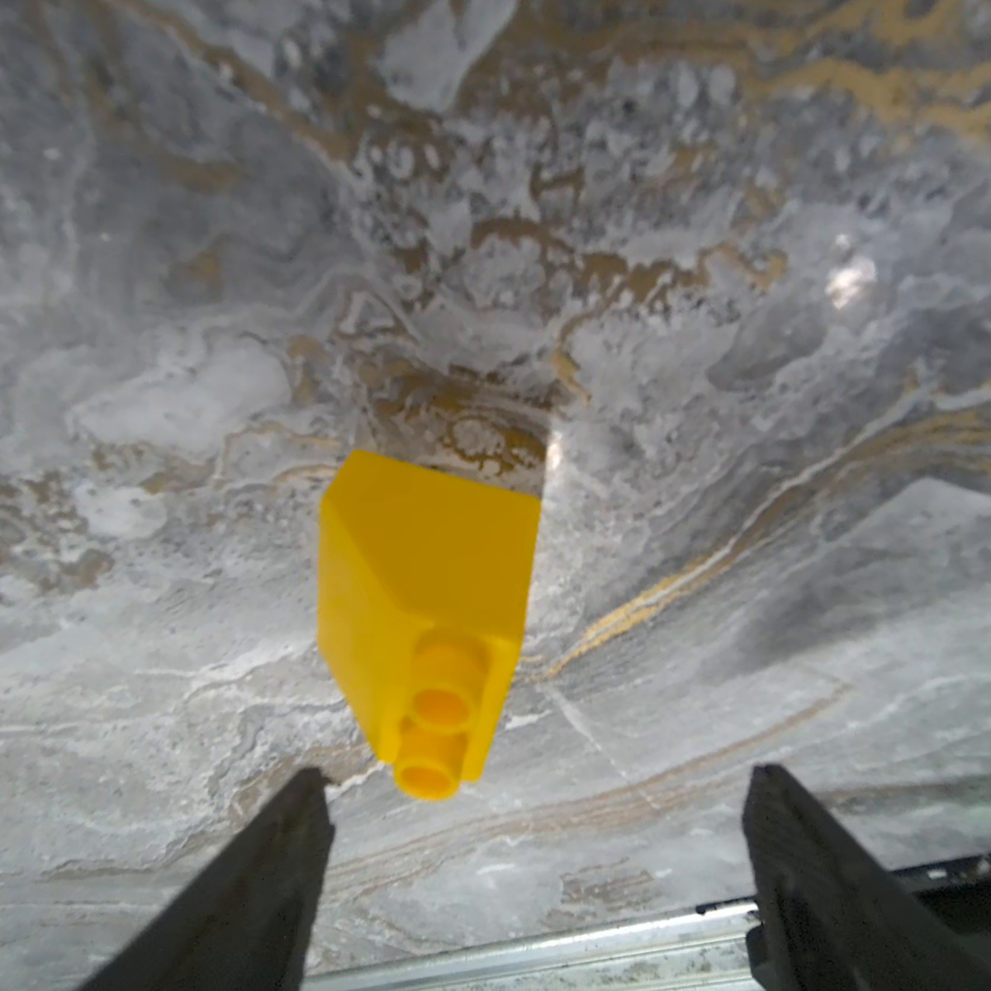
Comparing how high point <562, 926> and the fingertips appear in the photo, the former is lower.
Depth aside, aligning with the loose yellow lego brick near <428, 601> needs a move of 15 mm left and 45 mm up.
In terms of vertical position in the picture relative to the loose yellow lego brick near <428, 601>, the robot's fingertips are further down.
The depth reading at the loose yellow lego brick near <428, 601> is 69 mm.
